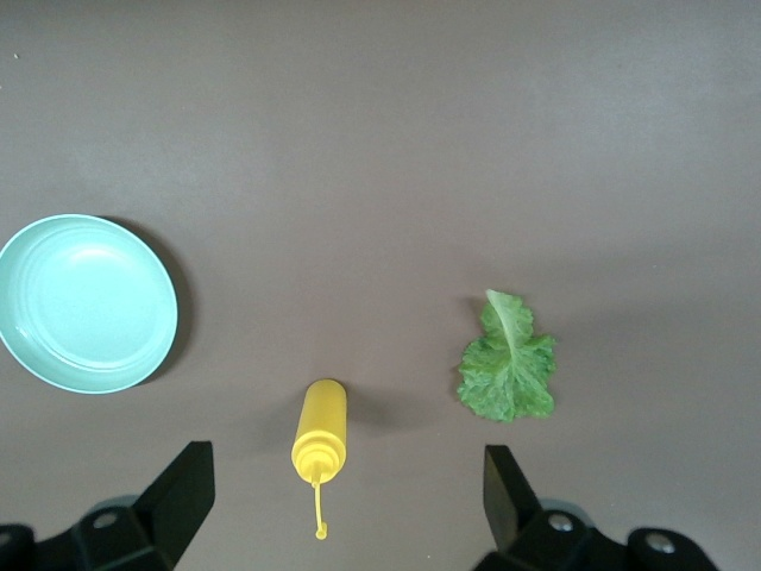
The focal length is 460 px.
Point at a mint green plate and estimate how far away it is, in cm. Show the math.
Position in the image: (88, 302)
Opposite edges: (88, 215), (88, 393)
Apparent size = 393 - 215 = 178 px
Actual size ~ 19.7 cm
Distance from the camera = focal length * actual size / apparent size = 460 * 19.7 / 178 = 50.9 cm
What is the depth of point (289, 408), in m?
0.544
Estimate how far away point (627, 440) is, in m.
0.557
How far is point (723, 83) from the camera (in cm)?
48.0
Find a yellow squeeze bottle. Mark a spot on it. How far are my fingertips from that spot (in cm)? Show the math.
Where the fingertips would meet: at (353, 455), depth ~ 16.4 cm
Yellow squeeze bottle: at (318, 455), depth ~ 39.3 cm
Ahead = object depth - fingertip depth = 39.3 - 16.4 = 22.9 cm
Right of the fingertips ~ -4.5 cm
Down from the fingertips ~ 8.3 cm
Total distance = sqrt(ahead**2 + right**2 + down**2) = sqrt(22.9**2 + (-4.5)**2 + 8.3**2) = 24.8 cm
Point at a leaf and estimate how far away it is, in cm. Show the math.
Position in the image: (508, 363)
Opposite edges: (462, 355), (553, 358)
Apparent size = sqrt((553 - 462)**2 + (358 - 355)**2) = 91 px
Actual size ~ 10.5 cm
Distance from the camera = focal length * actual size / apparent size = 460 * 10.5 / 91 = 53.1 cm
